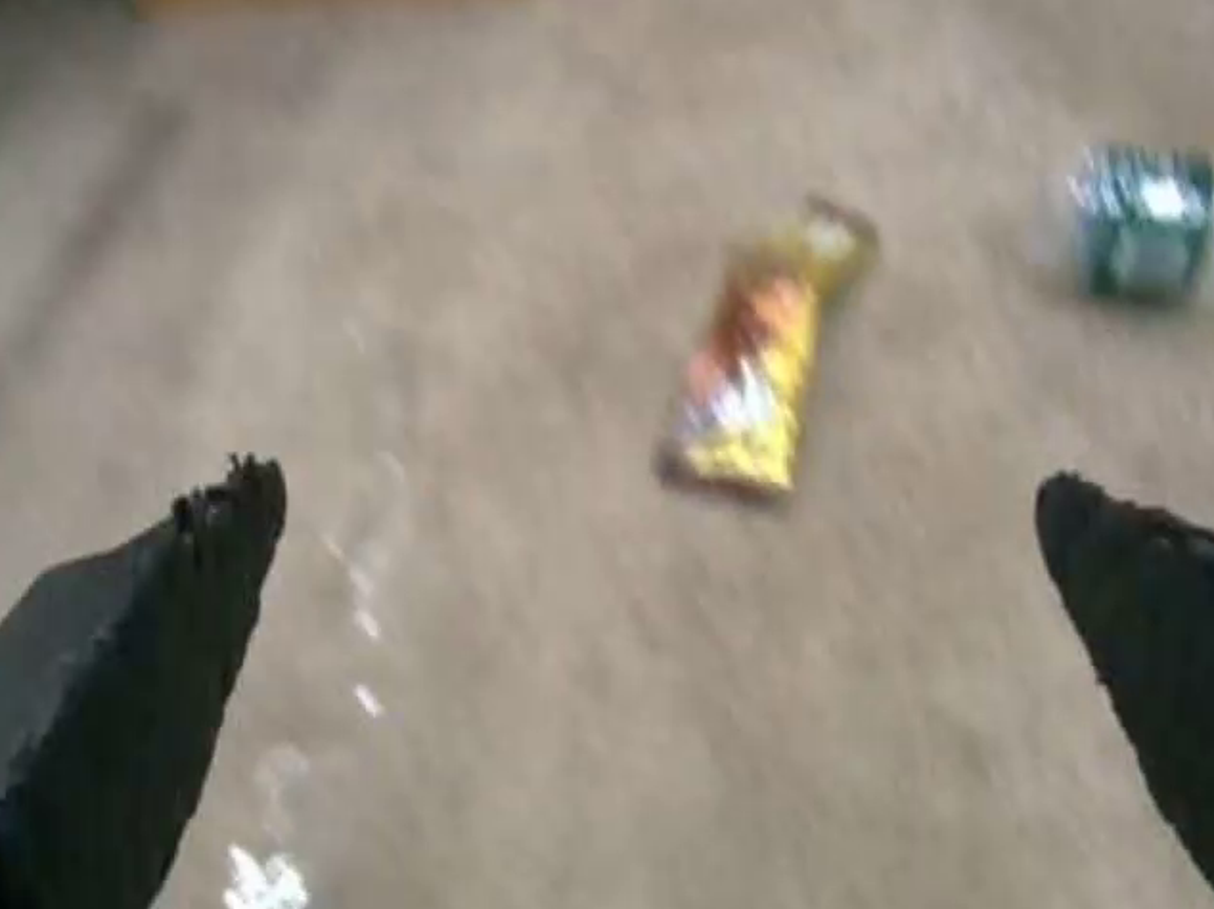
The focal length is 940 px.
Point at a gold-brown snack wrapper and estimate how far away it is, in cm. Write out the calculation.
Location: (764, 351)
Opposite edges: (708, 322), (815, 358)
Span in the image = √((815 − 708)² + (358 − 322)²) = 113 px
True span ≈ 6.6 cm
Distance = focal length × true span ÷ span in the image = 940 × 6.6 ÷ 113 = 54.9 cm
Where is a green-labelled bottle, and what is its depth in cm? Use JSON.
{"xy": [1213, 230], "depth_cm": 50.6}
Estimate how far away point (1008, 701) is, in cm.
42.9
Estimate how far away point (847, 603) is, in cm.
46.9
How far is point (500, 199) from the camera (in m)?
0.682
